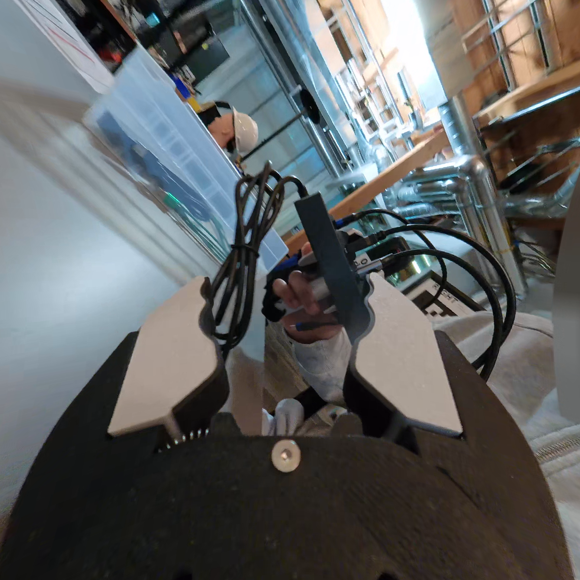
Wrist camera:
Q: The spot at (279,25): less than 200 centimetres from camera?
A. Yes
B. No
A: B. No
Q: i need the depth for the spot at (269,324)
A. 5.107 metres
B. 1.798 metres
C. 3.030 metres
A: C. 3.030 metres
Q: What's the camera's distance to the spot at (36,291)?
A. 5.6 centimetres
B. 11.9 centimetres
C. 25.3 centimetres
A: B. 11.9 centimetres
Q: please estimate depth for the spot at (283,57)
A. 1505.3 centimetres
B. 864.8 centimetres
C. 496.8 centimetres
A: C. 496.8 centimetres
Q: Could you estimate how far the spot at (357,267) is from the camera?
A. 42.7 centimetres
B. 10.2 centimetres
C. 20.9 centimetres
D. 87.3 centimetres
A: C. 20.9 centimetres
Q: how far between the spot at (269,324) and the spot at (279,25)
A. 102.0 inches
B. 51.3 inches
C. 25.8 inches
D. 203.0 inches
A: D. 203.0 inches
